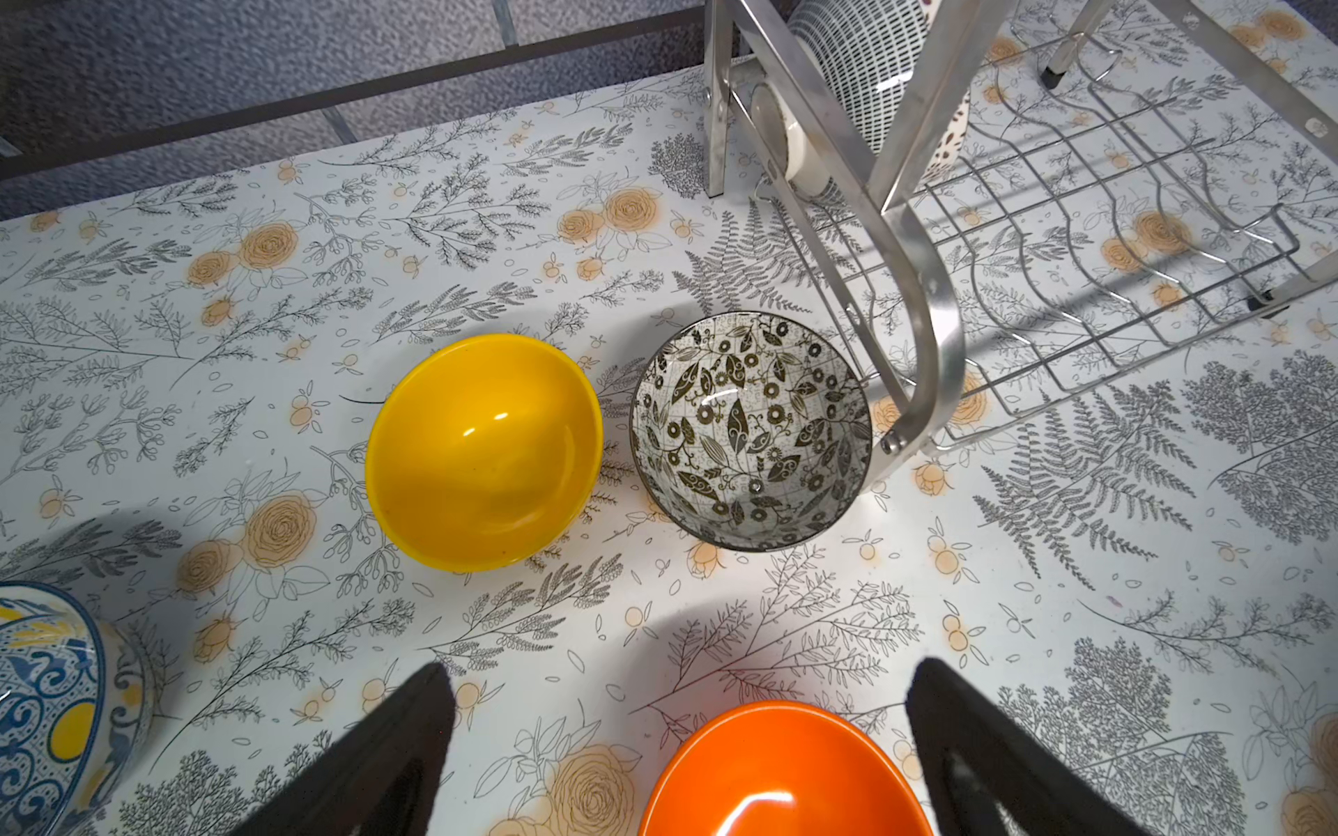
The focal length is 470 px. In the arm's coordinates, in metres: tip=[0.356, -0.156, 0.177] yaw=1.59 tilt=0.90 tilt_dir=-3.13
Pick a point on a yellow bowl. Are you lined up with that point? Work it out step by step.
Yellow bowl: at (485, 448)
Spot straight below the gripper: (676, 661)
Offset right in the image ≈ -0.108 m
Offset up in the image ≈ 0.103 m
Image right, in the arm's axes = (cos(yaw), sin(yaw)) = (cos(1.59), sin(1.59)) = (-0.019, 1.000)
Image up, in the arm's axes = (-sin(yaw), cos(yaw)) = (-1.000, -0.019)
Move = offset right × image right + offset up × image up = -0.108 × (-0.019, 1.000) + 0.103 × (-1.000, -0.019) = (-0.101, -0.110) m
New position = tip + move = (0.356, -0.156) + (-0.101, -0.110) = (0.255, -0.266) m
Distance to move = √((-0.101)² + (-0.110)²) = 0.149 m
Lined up (within 0.02 m)? 0.149 ≥ 0.02, so no
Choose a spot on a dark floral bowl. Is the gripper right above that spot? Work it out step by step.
Dark floral bowl: at (750, 407)
Spot straight below the gripper: (676, 661)
Offset right in the image ≈ 0.044 m
Offset up in the image ≈ 0.128 m
Image right, in the arm's axes = (cos(yaw), sin(yaw)) = (cos(1.59), sin(1.59)) = (-0.019, 1.000)
Image up, in the arm's axes = (-sin(yaw), cos(yaw)) = (-1.000, -0.019)
Move = offset right × image right + offset up × image up = 0.044 × (-0.019, 1.000) + 0.128 × (-1.000, -0.019) = (-0.129, 0.042) m
New position = tip + move = (0.356, -0.156) + (-0.129, 0.042) = (0.227, -0.114) m
Distance to move = √((-0.129)² + 0.042²) = 0.136 m
Lined up (within 0.02 m)? 0.136 ≥ 0.02, so no
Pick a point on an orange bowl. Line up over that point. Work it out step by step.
Orange bowl: at (778, 770)
Spot straight below the gripper: (676, 661)
Offset right in the image ≈ 0.045 m
Offset up in the image ≈ -0.041 m
Image right, in the arm's axes = (cos(yaw), sin(yaw)) = (cos(1.59), sin(1.59)) = (-0.019, 1.000)
Image up, in the arm's axes = (-sin(yaw), cos(yaw)) = (-1.000, -0.019)
Move = offset right × image right + offset up × image up = 0.045 × (-0.019, 1.000) + (-0.041) × (-1.000, -0.019) = (0.040, 0.046) m
New position = tip + move = (0.356, -0.156) + (0.040, 0.046) = (0.396, -0.110) m
Distance to move = √(0.040² + 0.046²) = 0.061 m
Lined up before the move (within 0.02 m)? 0.061 ≥ 0.02, so no
